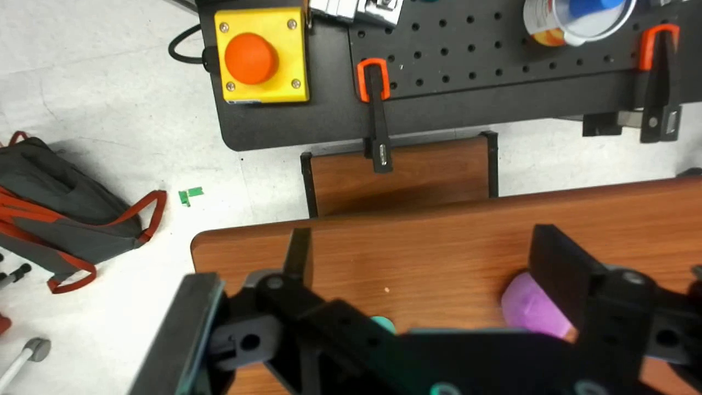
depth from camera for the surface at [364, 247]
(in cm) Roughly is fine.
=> 40 cm
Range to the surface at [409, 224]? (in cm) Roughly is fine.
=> 40 cm
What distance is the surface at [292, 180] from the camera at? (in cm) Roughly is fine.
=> 116 cm
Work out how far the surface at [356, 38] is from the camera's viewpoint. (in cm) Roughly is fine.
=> 38 cm
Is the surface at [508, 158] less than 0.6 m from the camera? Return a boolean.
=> false
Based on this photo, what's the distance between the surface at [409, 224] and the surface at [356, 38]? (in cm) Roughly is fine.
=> 19 cm
